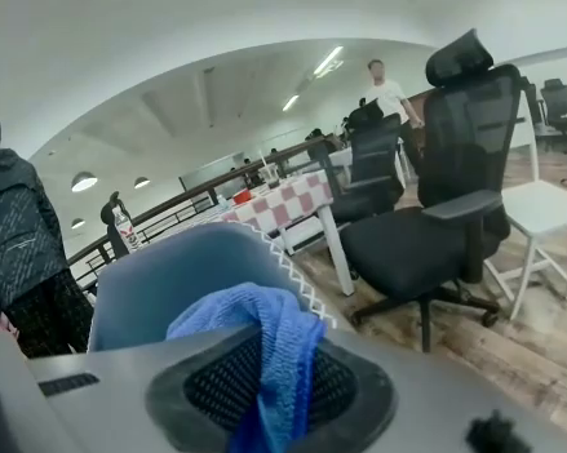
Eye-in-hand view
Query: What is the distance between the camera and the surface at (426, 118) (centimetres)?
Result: 72.5
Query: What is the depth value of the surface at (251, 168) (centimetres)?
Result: 186.6
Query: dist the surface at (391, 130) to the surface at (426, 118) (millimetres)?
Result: 477
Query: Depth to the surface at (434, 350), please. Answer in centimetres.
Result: 61.3
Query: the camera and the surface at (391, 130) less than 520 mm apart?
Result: no
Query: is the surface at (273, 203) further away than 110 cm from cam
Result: no
